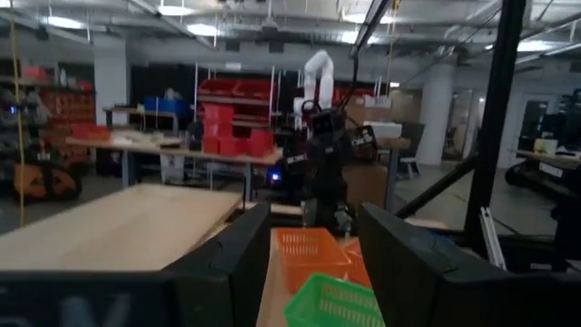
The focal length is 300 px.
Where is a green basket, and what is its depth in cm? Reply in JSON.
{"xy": [333, 302], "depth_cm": 43.7}
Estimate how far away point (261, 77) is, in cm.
467.3
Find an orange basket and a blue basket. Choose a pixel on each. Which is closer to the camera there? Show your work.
Orange basket: at (311, 252), depth ≈ 62.9 cm
Blue basket: at (158, 104), depth ≈ 431.9 cm
Depths: 62.9 < 431.9
Answer: orange basket
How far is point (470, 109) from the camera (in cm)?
486.6
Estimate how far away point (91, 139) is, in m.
2.662
